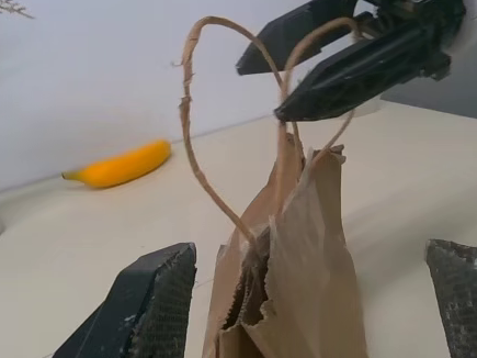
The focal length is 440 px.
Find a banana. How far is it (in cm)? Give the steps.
Position in the image: (122, 169)
Opposite edges: (81, 181), (171, 152)
Size in pixels = sqrt((171 - 81)**2 + (181 - 152)**2) = 95 px
True size ~ 13.6 cm
Distance = focal length * true size / size in pixels = 440 * 13.6 / 95 = 63.0 cm
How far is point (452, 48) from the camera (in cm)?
21.0
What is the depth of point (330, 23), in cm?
23.9
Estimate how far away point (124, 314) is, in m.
0.069
